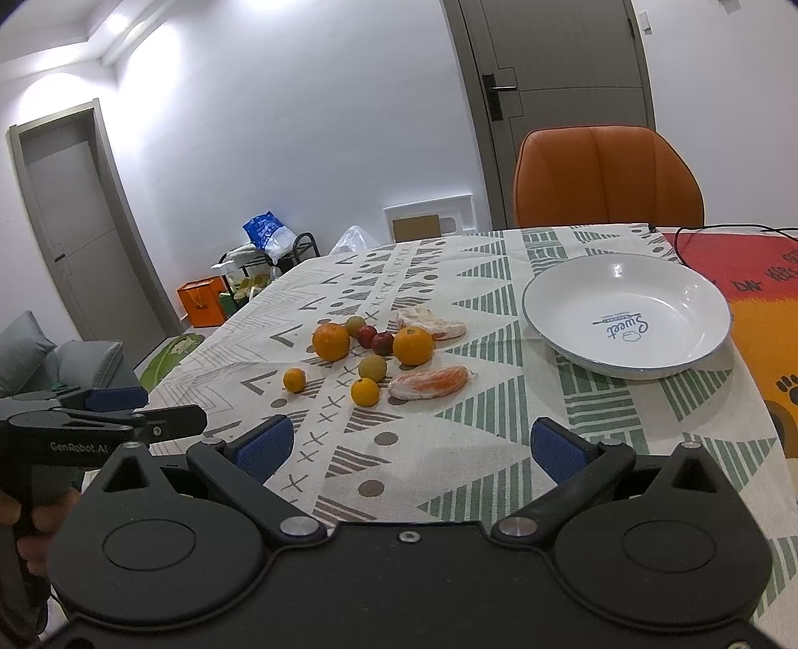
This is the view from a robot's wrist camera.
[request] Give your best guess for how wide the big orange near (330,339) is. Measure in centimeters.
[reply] 4.0 centimeters.
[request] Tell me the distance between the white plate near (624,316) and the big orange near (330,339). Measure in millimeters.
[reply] 301 millimeters.
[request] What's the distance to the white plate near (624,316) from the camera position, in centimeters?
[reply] 32.7 centimeters.
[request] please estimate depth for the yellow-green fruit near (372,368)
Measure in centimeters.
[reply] 33.9 centimeters.
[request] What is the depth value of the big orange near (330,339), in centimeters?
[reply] 38.0 centimeters.
